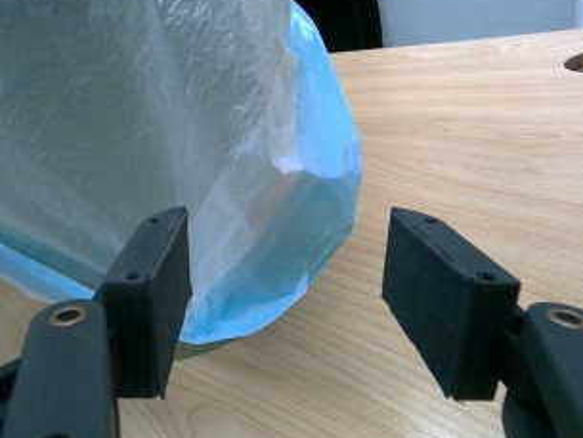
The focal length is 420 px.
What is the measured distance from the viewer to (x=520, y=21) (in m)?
1.606

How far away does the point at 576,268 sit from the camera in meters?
0.212

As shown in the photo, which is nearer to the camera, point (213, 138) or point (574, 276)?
point (213, 138)

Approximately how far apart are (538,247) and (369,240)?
0.088m

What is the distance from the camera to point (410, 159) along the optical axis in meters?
0.330

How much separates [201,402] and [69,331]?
161 mm

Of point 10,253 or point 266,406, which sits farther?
point 266,406

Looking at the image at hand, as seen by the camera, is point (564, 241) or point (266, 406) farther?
point (564, 241)

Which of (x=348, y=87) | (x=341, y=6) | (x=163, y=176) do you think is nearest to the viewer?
(x=163, y=176)

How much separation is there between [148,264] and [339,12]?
174.6 cm

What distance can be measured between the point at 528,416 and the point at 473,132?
301 mm

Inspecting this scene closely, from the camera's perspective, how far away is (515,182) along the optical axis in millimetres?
275

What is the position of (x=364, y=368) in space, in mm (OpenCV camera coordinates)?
(33, 69, 197)

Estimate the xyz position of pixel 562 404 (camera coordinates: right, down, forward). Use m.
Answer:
(0.034, 0.024, 0.057)

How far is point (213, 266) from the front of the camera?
0.430ft

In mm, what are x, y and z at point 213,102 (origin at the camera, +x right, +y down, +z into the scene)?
(-23, -34, 118)

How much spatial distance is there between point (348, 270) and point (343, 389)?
0.076m

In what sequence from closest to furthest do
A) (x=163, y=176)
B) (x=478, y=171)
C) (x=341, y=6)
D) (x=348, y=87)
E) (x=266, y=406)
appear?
(x=163, y=176), (x=266, y=406), (x=478, y=171), (x=348, y=87), (x=341, y=6)

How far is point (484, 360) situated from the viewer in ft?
0.255

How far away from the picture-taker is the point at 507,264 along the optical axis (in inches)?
8.83

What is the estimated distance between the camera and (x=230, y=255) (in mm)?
126

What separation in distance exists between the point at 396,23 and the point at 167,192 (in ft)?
6.334

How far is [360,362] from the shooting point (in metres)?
0.200
